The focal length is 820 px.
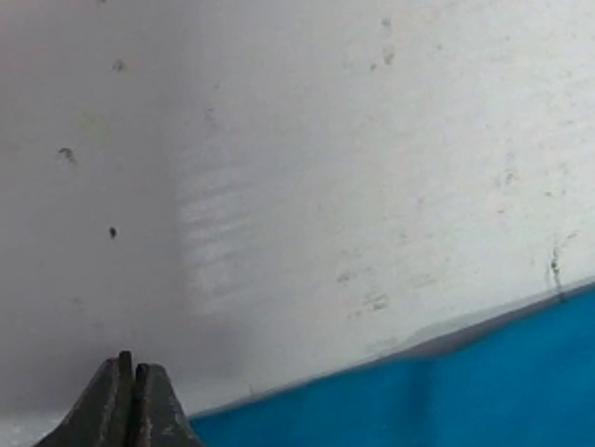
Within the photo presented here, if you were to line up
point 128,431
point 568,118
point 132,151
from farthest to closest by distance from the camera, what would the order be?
point 568,118 → point 132,151 → point 128,431

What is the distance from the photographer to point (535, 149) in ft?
0.511

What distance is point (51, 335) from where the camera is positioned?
0.141 meters

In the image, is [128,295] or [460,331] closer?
[128,295]

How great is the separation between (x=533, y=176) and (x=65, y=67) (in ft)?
0.283

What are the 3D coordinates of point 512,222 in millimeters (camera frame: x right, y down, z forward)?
(39, 0, 160)

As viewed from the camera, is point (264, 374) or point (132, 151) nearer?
point (132, 151)

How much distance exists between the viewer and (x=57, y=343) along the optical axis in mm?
142

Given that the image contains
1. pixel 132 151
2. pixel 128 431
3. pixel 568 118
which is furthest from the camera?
pixel 568 118

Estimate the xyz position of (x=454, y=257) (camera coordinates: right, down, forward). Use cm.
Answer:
(2.9, 0.7, 15.9)

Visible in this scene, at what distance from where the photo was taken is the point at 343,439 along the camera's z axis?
0.543ft

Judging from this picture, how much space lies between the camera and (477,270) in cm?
16.2

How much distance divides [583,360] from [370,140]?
0.069 m

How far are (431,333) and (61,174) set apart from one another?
0.255 ft

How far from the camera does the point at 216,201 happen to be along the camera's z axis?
14.2 centimetres

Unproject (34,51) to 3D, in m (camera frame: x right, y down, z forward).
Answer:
(-0.041, -0.027, 0.124)

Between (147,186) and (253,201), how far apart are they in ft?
0.062

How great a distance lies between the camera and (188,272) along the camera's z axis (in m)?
0.145

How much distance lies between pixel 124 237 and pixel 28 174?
2.0cm

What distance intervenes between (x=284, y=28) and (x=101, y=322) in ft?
0.195

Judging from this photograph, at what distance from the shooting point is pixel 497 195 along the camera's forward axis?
15.7 centimetres

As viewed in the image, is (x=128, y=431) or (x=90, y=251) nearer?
(x=128, y=431)

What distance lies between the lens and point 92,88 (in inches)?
5.07
